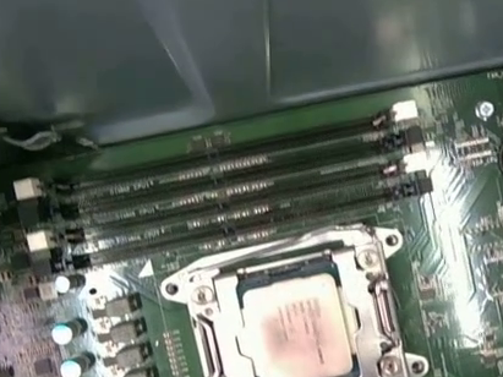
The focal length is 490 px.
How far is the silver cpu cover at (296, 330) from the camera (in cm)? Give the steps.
Physical span ~ 8.2 cm
Edges: (200, 352), (394, 308)
Apparent span = sqrt((394 - 200)**2 + (352 - 308)**2) = 199 px
Depth = focal length * physical span / apparent span = 490 * 8.2 / 199 = 20.2 cm
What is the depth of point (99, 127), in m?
0.187
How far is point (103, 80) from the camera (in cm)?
14.3
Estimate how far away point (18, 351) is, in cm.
19.7
